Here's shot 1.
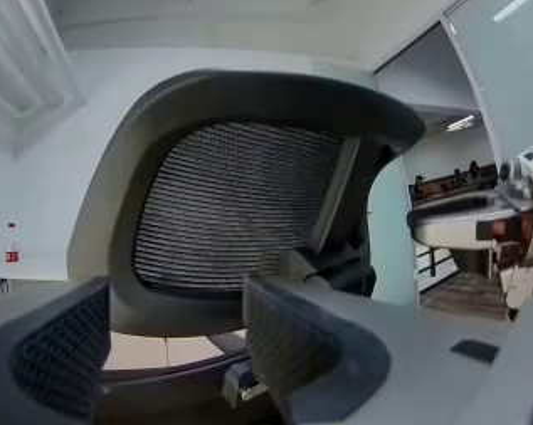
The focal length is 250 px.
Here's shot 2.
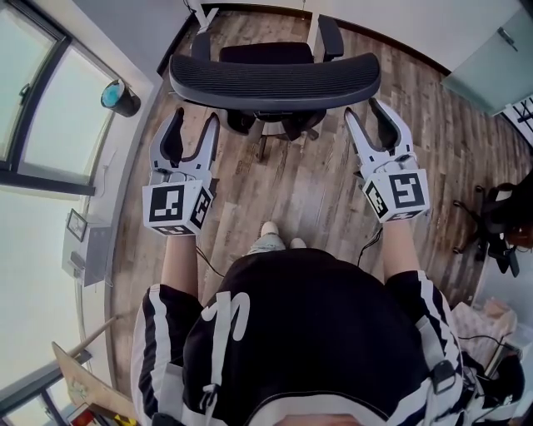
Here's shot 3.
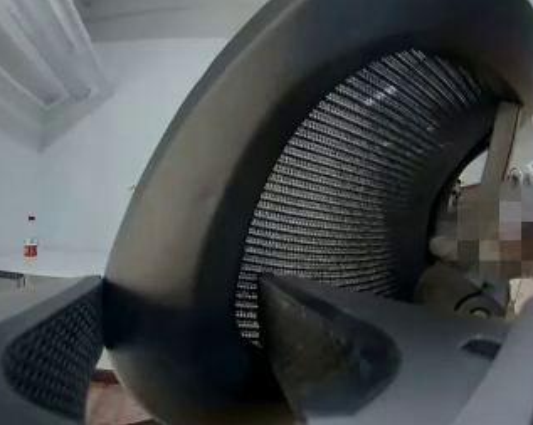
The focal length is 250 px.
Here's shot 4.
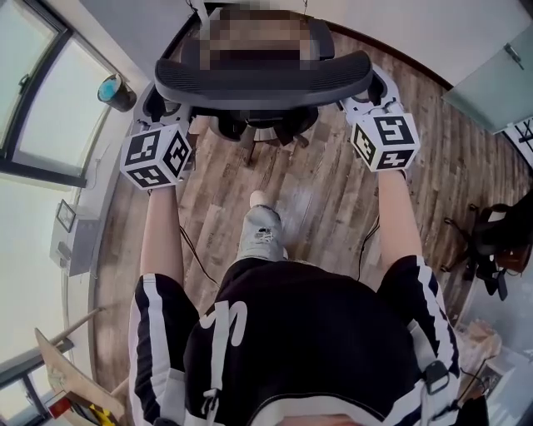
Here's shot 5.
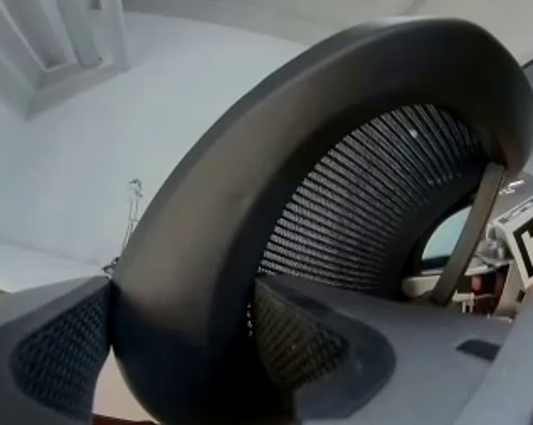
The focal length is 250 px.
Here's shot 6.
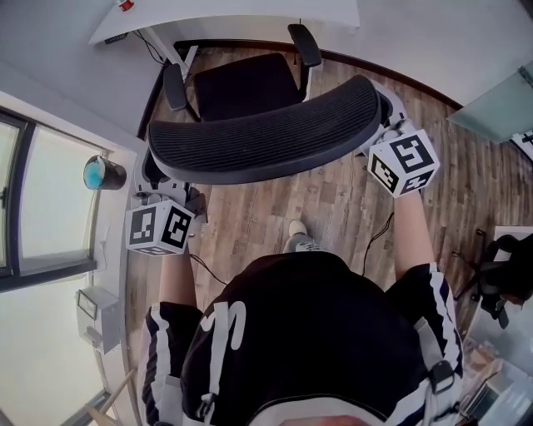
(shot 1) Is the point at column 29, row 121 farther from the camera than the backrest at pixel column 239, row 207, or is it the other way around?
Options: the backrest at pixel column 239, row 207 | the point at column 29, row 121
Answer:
the point at column 29, row 121
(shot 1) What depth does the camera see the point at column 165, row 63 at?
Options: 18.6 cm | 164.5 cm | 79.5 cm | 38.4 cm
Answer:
164.5 cm
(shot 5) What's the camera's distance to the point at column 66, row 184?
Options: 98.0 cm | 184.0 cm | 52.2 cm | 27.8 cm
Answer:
98.0 cm
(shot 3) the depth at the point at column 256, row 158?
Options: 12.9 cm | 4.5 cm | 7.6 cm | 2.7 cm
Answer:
7.6 cm
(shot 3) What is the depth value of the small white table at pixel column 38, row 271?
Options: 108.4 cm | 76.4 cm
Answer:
76.4 cm
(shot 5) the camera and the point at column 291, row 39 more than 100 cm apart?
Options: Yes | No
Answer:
Yes
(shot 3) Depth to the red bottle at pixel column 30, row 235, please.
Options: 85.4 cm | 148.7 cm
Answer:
85.4 cm
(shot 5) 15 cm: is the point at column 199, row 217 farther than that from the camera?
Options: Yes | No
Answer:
No
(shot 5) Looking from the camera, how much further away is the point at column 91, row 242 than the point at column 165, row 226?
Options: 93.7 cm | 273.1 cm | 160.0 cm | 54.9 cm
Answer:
93.7 cm
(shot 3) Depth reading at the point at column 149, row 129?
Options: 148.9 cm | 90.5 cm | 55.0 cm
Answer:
148.9 cm
